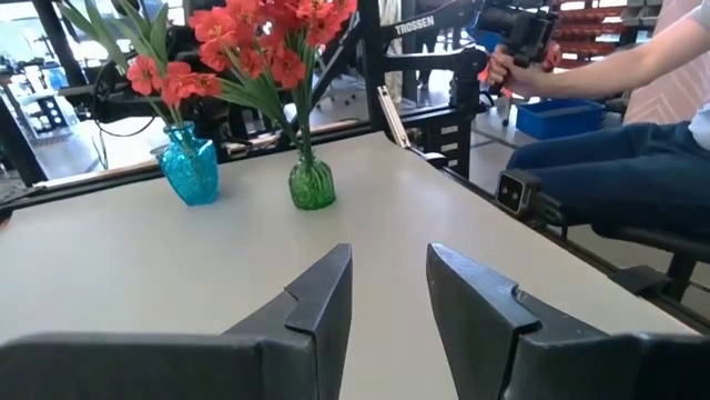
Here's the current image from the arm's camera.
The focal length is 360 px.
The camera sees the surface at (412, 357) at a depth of 0.286m.
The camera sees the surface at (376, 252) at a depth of 0.417m.
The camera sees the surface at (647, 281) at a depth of 0.325m.
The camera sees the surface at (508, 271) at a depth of 0.363m.
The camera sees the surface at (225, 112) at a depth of 0.717m.
